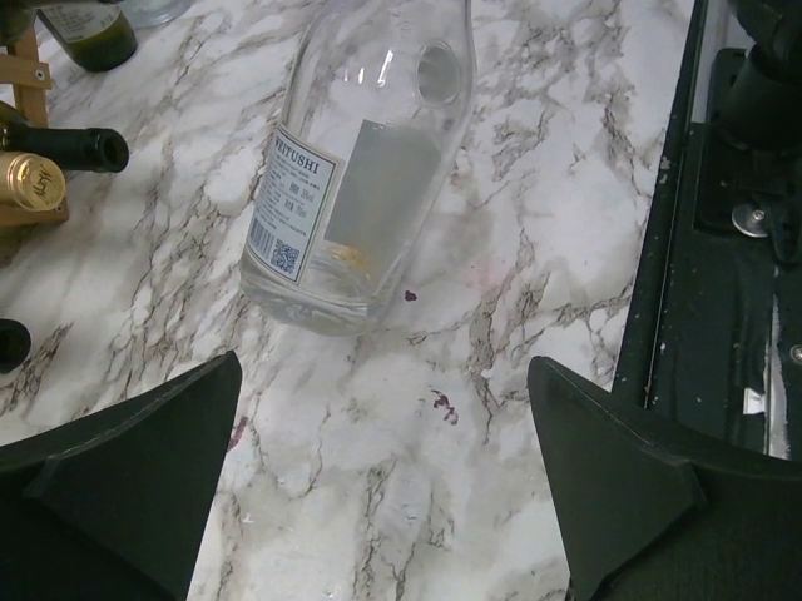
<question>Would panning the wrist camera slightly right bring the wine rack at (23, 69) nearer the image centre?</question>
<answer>no</answer>
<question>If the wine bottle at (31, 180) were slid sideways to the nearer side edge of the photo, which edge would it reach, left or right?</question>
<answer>left</answer>
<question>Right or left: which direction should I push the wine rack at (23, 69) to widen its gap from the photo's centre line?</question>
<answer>left</answer>
